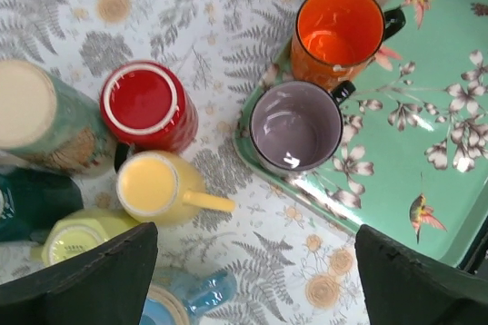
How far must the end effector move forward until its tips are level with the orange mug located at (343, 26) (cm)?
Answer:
31.5 centimeters
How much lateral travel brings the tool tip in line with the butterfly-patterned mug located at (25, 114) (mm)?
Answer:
Left: 185 millimeters
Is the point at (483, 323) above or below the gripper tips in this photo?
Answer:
Below
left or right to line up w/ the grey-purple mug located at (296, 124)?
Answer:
Right
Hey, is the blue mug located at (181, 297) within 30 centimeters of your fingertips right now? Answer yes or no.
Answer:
Yes
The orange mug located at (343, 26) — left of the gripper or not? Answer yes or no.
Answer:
No
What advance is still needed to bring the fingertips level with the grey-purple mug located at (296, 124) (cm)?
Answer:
24.3 centimeters
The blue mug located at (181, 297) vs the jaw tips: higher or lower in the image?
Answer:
Lower
